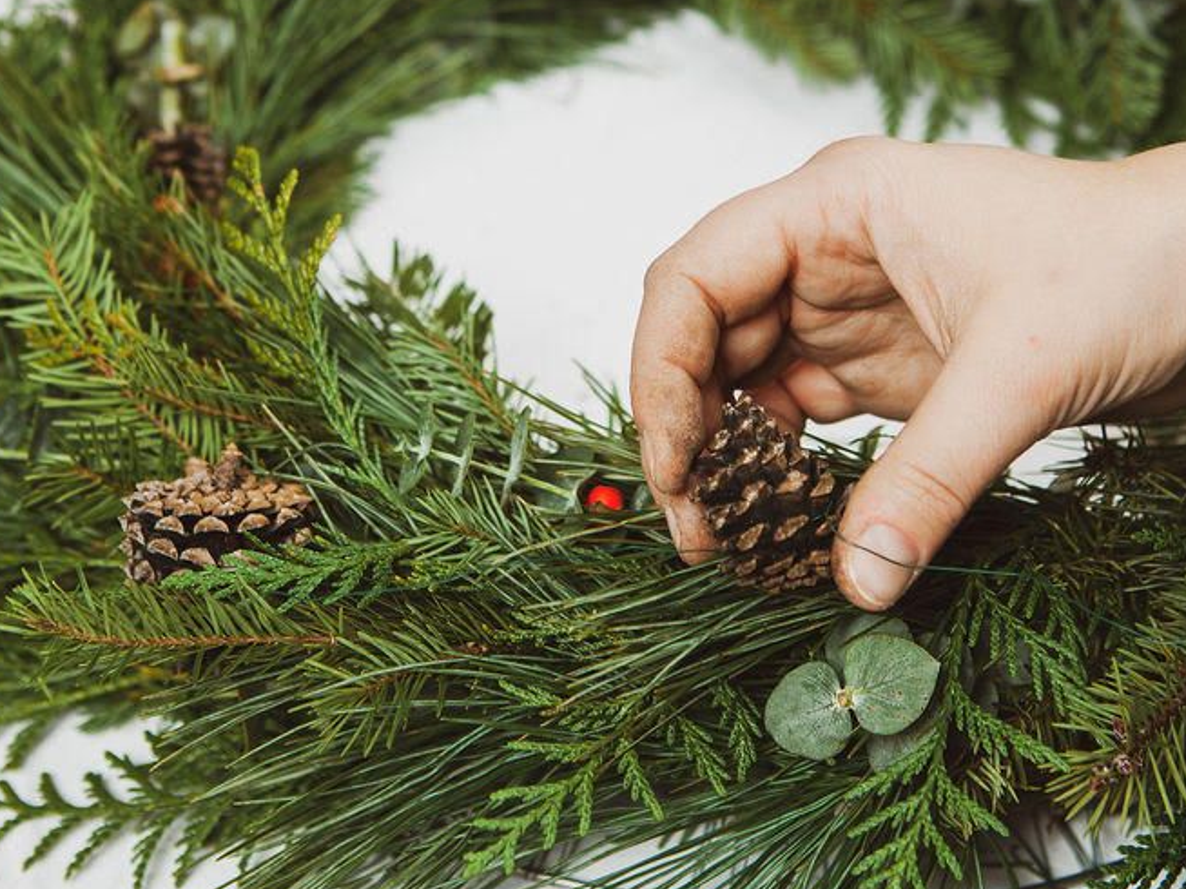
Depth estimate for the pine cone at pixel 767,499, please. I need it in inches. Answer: Approximately 18.3 inches
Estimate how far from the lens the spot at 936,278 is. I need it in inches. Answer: Approximately 19.9 inches
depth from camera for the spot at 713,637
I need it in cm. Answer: Approximately 48.3 centimeters
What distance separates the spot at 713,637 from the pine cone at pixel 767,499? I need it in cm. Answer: Approximately 4.1 centimeters
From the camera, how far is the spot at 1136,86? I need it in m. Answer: Approximately 0.679 meters
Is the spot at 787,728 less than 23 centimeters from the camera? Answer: No
